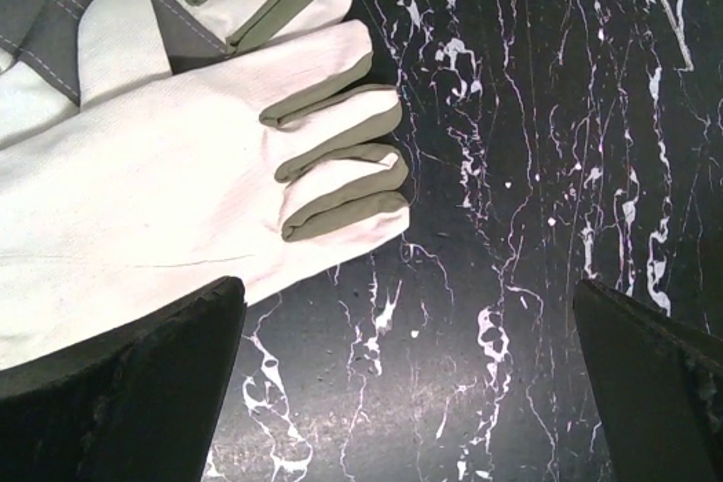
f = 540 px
The off-center distance of the gloves near 160,161 from the gripper centerline is 0.132 meters left.
Measured from the camera, the gloves near 160,161 is 0.283 meters away.
